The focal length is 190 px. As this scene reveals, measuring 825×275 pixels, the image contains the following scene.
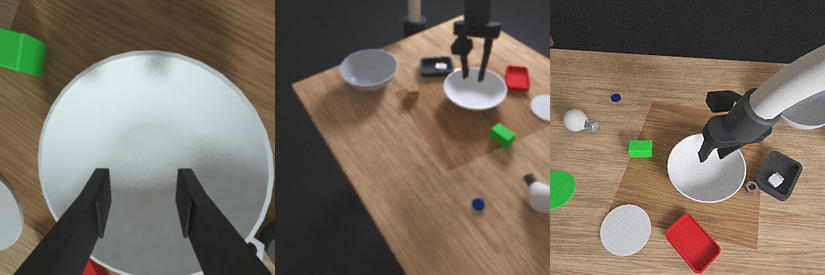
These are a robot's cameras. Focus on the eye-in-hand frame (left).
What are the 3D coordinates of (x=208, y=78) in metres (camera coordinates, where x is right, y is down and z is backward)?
(0.047, -0.039, -0.126)

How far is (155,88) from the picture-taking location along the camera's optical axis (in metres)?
0.15

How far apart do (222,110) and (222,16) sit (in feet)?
0.26

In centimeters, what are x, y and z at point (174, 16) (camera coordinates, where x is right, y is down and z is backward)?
(3.1, -10.0, -15.9)

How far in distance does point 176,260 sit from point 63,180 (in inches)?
4.67

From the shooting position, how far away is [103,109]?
6.65 inches

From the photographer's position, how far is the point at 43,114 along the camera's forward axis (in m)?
0.20

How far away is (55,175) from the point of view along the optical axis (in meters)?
0.17

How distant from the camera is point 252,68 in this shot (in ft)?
0.49

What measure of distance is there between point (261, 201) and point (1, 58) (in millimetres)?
232

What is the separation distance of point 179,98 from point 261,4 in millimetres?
92

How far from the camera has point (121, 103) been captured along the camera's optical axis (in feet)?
0.55

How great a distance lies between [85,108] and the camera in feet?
0.54

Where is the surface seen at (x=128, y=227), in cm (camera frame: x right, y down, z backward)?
(-0.9, 8.5, -17.8)

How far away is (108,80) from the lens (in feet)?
0.49

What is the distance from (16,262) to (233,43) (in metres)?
0.33

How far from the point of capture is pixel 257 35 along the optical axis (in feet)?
0.48
